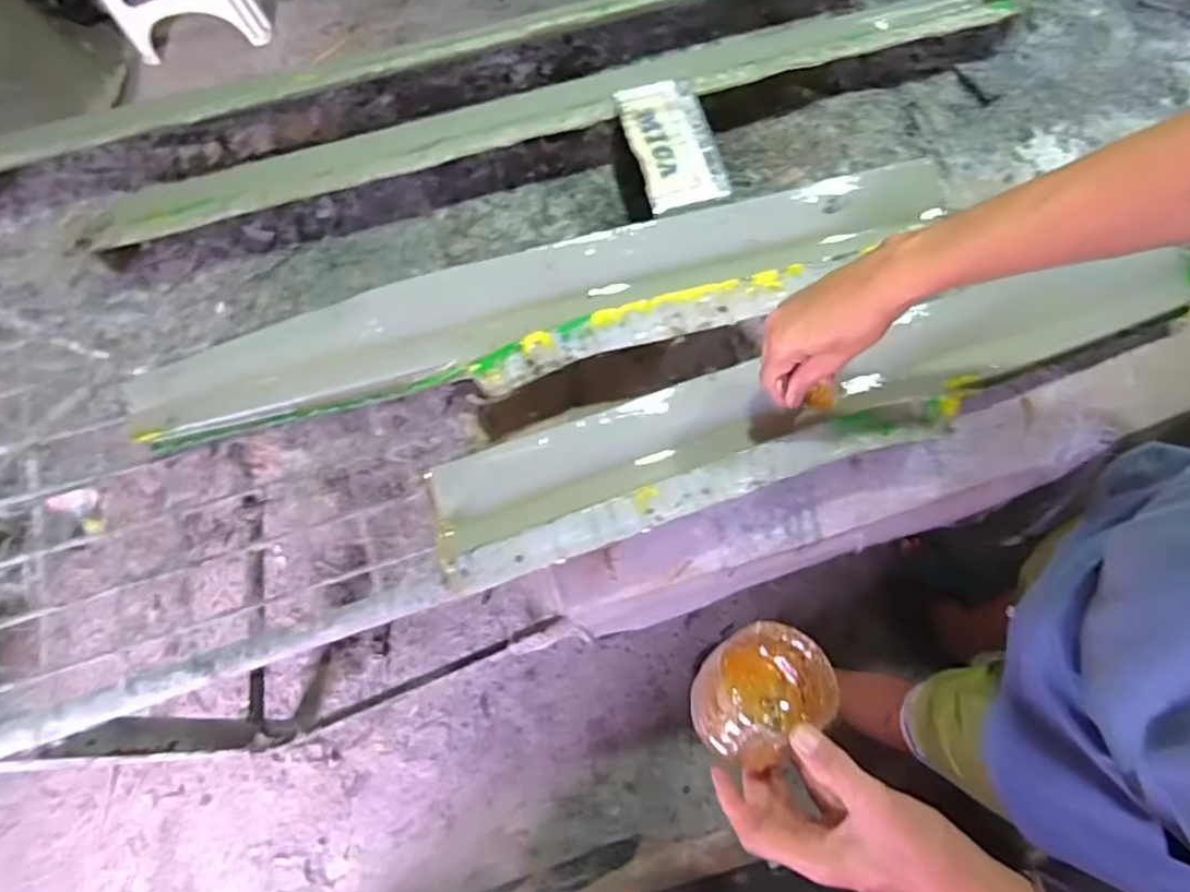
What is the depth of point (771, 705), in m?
0.397
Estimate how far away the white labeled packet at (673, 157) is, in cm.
62.2
